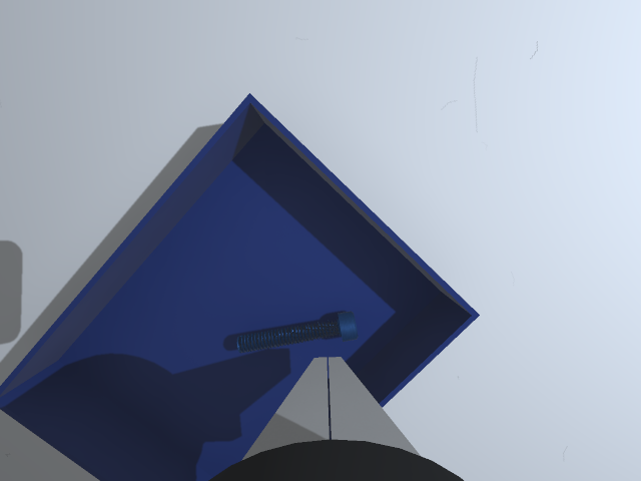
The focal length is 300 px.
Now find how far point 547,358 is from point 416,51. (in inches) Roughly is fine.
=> 8 in
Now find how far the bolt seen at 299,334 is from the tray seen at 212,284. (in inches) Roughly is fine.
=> 2 in
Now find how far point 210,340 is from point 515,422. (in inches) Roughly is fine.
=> 8 in
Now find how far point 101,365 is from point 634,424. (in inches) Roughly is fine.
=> 13 in
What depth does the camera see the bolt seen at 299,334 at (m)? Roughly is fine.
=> 0.16 m
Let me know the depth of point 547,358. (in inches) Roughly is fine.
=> 7 in
